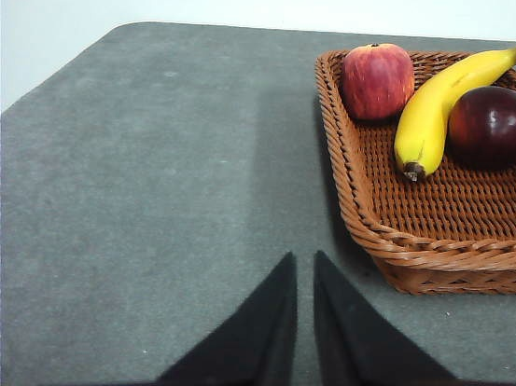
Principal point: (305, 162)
**Where is the red apple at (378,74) located with respect to the camera? Answer as x, y, z in inches, with axes x right, y up, z backward.**
(2.5, 3.0, -14.3)

**Tell me the coordinates of the banana in the camera's frame of reference, where the axes are x right, y up, z backward, in inches.**
(3.4, 0.6, -12.5)

